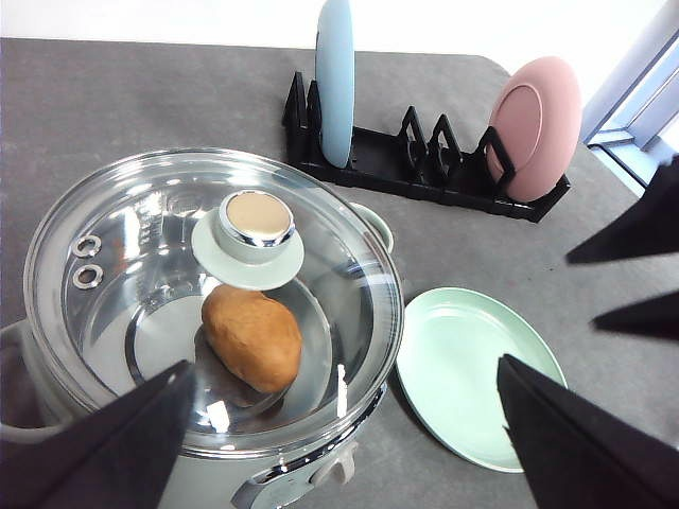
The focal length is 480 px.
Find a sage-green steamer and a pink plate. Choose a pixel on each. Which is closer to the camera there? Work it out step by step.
Sage-green steamer: pixel (213, 319), depth ≈ 35.4 cm
Pink plate: pixel (537, 126), depth ≈ 63.5 cm
Comparison: 35.4 < 63.5
Answer: sage-green steamer
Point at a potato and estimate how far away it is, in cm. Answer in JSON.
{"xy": [253, 336], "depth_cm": 34.6}
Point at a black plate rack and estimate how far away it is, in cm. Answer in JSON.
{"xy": [423, 170], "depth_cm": 70.7}
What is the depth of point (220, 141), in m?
0.63
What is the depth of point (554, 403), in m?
0.10
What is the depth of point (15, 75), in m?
0.58
